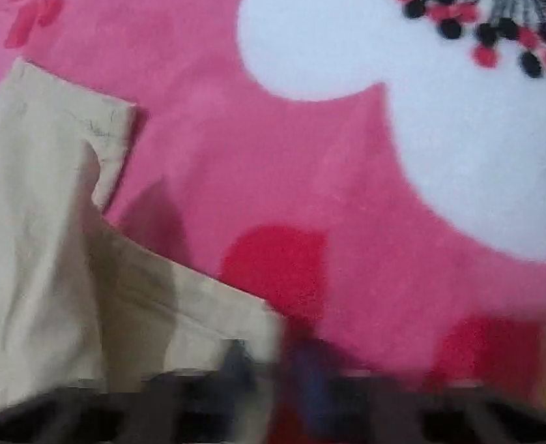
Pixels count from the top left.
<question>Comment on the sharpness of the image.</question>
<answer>soft and blurry, especially at the bottom</answer>
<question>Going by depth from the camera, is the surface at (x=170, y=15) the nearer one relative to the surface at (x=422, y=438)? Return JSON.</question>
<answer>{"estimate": false}</answer>
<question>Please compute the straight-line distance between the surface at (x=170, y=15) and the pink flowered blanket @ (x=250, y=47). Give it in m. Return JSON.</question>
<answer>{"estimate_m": 0.054}</answer>
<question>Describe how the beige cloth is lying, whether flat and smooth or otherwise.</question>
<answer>folded and rumpled</answer>
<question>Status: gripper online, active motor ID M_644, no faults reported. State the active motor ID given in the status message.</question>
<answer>M_644</answer>
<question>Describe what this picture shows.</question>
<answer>A beige piece of cloth lies on a pink fabric with a large white flower and red patches, with a blurry dark shape along the bottom edge.</answer>
